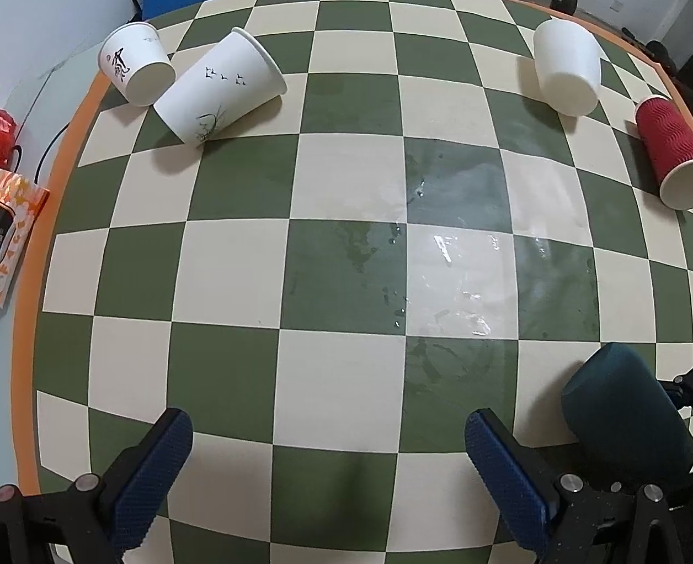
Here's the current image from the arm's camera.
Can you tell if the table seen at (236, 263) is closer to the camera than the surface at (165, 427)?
no
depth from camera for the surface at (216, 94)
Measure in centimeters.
20.6 cm
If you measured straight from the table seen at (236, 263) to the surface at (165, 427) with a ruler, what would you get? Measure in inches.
5.9 in
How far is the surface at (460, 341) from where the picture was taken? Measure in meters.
0.211 m
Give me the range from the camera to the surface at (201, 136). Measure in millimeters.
229 mm
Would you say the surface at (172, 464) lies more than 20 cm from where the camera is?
no
